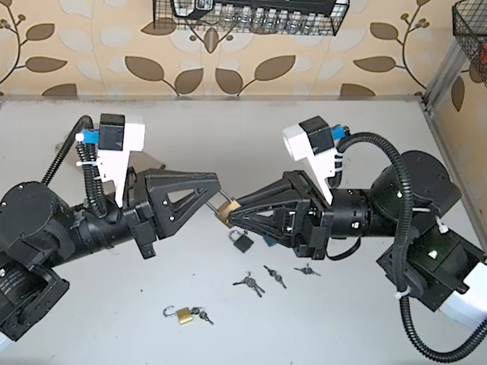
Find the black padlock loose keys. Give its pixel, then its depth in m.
(249, 280), 0.909 m
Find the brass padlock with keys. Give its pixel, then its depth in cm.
(183, 316), 86.2 cm
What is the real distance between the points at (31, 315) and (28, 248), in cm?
8.6
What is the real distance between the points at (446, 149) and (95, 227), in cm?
103.5
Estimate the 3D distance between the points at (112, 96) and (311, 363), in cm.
79.6
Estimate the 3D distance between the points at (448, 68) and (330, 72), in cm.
28.5
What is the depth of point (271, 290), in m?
0.907
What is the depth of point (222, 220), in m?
0.529
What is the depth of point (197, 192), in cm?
51.6
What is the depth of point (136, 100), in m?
1.228
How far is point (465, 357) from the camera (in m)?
0.461
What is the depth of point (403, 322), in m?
0.497
